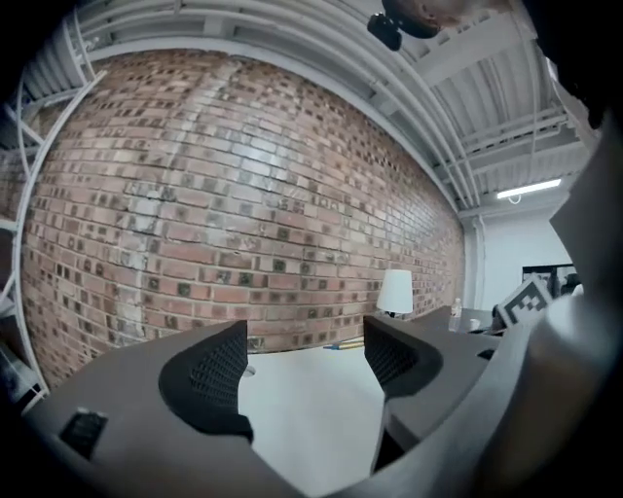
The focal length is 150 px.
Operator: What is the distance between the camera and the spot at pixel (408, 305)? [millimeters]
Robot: Approximately 534 millimeters.
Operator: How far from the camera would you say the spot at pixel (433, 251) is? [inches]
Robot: The camera is 51.2 inches from the spot at pixel (433, 251).
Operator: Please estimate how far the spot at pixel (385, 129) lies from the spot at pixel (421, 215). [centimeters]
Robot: 88.8 centimeters
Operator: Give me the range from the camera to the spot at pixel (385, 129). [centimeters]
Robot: The depth is 107.0 centimeters.
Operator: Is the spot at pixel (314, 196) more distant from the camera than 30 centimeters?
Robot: Yes
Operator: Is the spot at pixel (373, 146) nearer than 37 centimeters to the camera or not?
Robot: No
